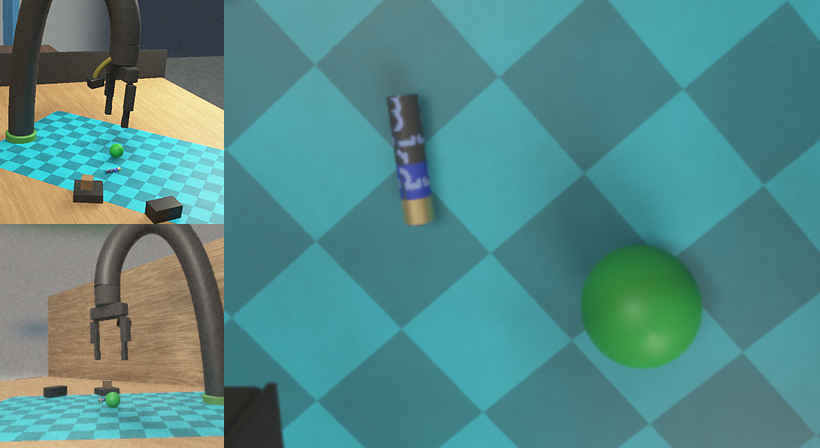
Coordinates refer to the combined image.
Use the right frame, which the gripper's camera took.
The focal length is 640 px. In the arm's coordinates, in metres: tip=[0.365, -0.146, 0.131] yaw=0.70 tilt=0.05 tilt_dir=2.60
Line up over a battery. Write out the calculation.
Battery: pixel (410, 159)
Spot straight below the gripper: (562, 218)
Gap right in the image ≈ -0.051 m
Gap up in the image ≈ 0.023 m
Image right, in the arm's axes = (cos(yaw), sin(yaw)) = (cos(0.70), sin(0.70)) = (0.765, 0.644)
Image up, in the arm's axes = (-sin(yaw), cos(yaw)) = (-0.644, 0.765)
Move = gap right * image right + gap up * image up = -0.051 * (0.765, 0.644) + 0.023 * (-0.644, 0.765) = (-0.054, -0.015) m
Goal = tip + move = (0.365, -0.146) + (-0.054, -0.015) = (0.311, -0.161) m
Length of the move = sqrt((-0.054)^2 + (-0.015)^2) = 0.056 m
Already lined up (within 0.02 m)? 0.056 >= 0.02, so no
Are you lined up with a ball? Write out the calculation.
Ball: pixel (640, 306)
Spot straight below the gripper: (562, 218)
Gap right in the image ≈ 0.024 m
Gap up in the image ≈ -0.016 m
Image right, in the arm's axes = (cos(yaw), sin(yaw)) = (cos(0.70), sin(0.70)) = (0.765, 0.644)
Image up, in the arm's axes = (-sin(yaw), cos(yaw)) = (-0.644, 0.765)
Move = gap right * image right + gap up * image up = 0.024 * (0.765, 0.644) + (-0.016) * (-0.644, 0.765) = (0.029, 0.003) m
Goal = tip + move = (0.365, -0.146) + (0.029, 0.003) = (0.394, -0.143) m
Length of the move = sqrt(0.029^2 + 0.003^2) = 0.029 m
Lined up (within 0.02 m)? 0.029 >= 0.02, so no
